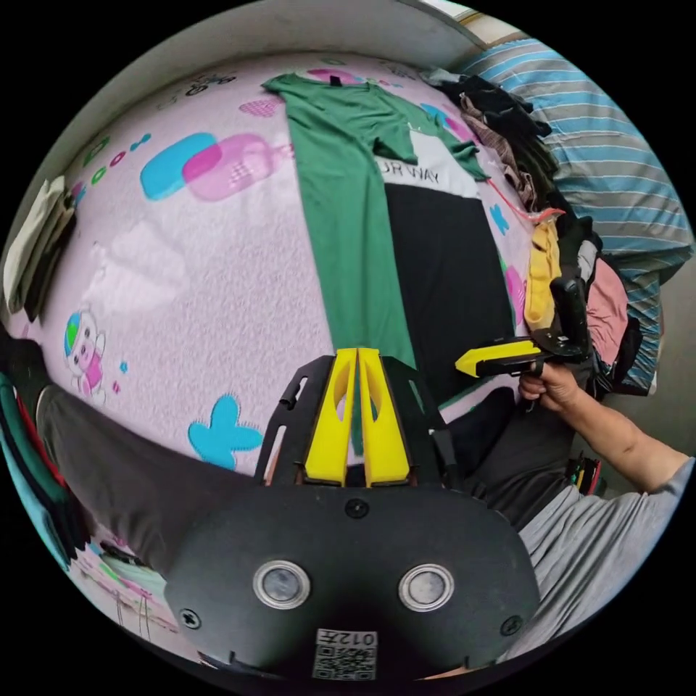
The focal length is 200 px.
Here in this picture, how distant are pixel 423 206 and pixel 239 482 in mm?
439

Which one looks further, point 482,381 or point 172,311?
point 482,381

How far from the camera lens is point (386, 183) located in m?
0.23

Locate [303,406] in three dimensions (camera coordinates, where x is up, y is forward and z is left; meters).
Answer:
(-0.023, 0.084, 0.020)

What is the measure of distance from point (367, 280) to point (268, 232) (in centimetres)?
12.5

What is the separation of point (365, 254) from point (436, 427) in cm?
20.7

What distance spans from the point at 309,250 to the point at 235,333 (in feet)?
0.39

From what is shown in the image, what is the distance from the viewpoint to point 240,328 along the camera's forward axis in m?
0.19

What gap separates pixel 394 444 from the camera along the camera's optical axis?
7.0 cm

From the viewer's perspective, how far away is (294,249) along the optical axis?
201 mm

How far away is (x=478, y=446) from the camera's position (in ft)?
0.91

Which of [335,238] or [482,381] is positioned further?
[482,381]

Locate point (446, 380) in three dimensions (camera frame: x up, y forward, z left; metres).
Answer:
(-0.039, 0.275, -0.141)

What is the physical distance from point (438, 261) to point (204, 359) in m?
0.32

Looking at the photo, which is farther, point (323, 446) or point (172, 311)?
point (172, 311)

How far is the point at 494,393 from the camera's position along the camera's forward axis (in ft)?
1.04

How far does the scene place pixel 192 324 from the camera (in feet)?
0.56

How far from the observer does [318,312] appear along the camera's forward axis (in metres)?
0.21

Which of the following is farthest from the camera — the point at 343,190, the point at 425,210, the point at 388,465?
the point at 425,210

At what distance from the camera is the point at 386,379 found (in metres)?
0.10

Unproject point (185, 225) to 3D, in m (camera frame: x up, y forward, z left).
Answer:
(0.144, 0.156, 0.186)

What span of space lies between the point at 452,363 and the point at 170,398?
1.191 ft

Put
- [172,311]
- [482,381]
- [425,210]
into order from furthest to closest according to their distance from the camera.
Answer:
[482,381]
[425,210]
[172,311]
